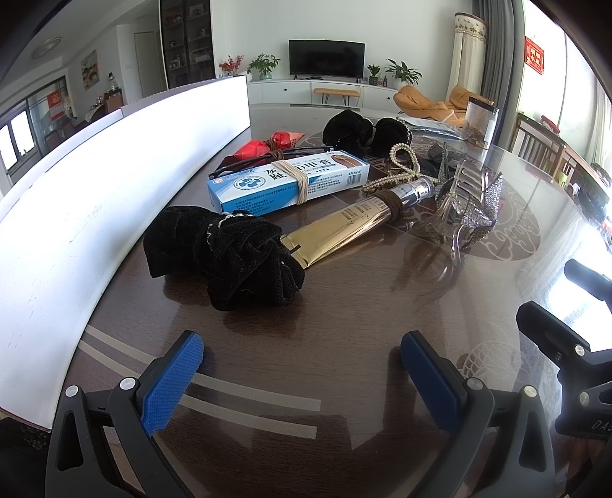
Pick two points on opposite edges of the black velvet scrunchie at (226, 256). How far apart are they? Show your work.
True size ≈ 5.1 cm
Edge pixels: (218, 310), (228, 214)
Apparent size = √((228 - 218)² + (310 - 214)²) = 97 px
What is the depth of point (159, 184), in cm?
18.6
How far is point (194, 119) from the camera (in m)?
0.21
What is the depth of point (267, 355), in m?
0.11
